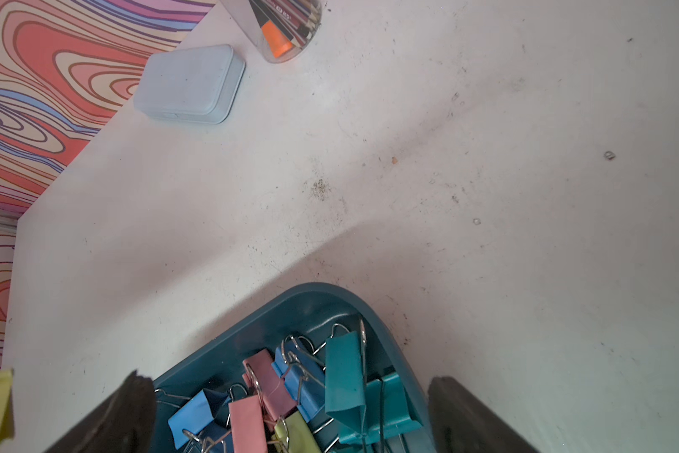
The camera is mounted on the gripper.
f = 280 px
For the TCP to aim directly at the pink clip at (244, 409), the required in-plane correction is 4.6cm to the left and 14.1cm down.
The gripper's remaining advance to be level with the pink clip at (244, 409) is 8.8cm.
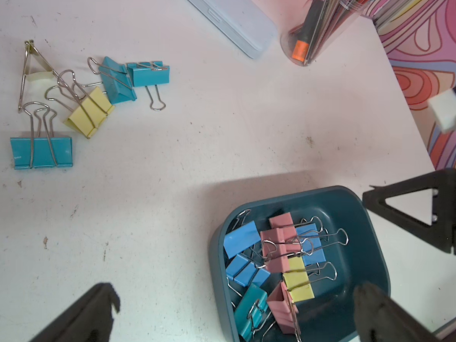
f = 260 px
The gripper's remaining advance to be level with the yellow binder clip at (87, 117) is 22.4cm.
